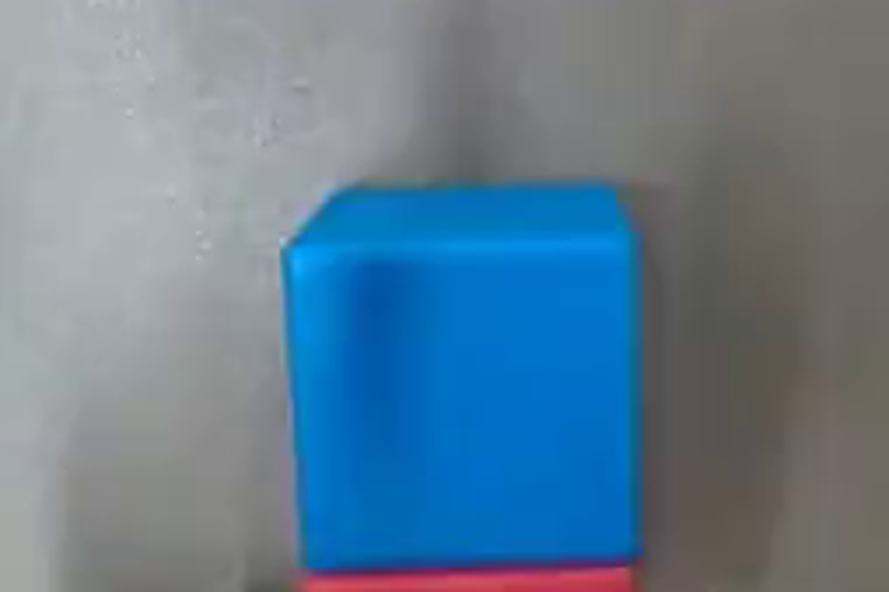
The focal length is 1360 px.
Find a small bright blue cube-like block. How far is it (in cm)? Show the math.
Pixel: (463, 317)
Opposite edges: (292, 378), (638, 378)
Apparent size = 638 - 292 = 346 px
Actual size ≈ 3.3 cm
Distance from the camera = focal length * actual size / apparent size = 1360 * 3.3 / 346 = 13.0 cm
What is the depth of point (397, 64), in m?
0.168
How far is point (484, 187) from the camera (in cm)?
16.3
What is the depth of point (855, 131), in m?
0.171
